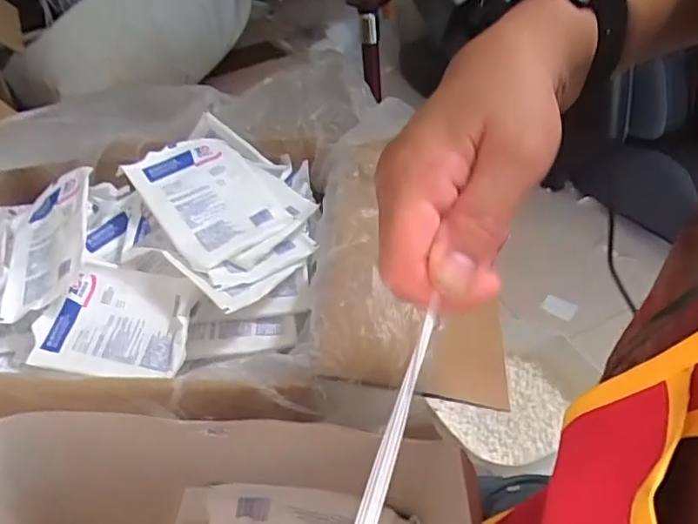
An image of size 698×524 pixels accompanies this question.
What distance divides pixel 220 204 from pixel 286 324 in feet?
0.525

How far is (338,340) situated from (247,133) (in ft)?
1.454

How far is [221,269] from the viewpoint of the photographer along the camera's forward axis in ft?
2.095

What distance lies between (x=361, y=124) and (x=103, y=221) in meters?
0.351

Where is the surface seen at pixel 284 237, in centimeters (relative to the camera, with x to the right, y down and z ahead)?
(-7.5, -2.9, 67.4)

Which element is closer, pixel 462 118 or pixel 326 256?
pixel 462 118

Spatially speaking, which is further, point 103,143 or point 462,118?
point 103,143

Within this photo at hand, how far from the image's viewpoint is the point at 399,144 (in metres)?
0.218

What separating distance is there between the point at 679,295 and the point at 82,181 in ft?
2.163

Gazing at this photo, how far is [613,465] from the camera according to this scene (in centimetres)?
19.3

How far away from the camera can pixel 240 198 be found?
67.9cm

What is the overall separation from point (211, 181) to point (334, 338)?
0.911ft

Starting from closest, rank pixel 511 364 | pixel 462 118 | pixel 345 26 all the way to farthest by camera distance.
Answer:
pixel 462 118 → pixel 511 364 → pixel 345 26

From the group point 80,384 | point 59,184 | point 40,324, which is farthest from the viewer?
point 59,184

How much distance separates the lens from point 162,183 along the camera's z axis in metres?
0.680

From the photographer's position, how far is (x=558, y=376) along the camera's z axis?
949 mm

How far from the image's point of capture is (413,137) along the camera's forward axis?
0.699 feet

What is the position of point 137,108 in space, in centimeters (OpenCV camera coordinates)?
(-32.4, -23.5, 88.5)

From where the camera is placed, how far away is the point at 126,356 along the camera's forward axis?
2.047ft

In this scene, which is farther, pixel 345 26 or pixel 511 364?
pixel 345 26

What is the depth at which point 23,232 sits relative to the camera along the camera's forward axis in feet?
2.375

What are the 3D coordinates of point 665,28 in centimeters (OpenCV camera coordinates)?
(15.6, -11.5, 28.6)

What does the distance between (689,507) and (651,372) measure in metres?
0.047
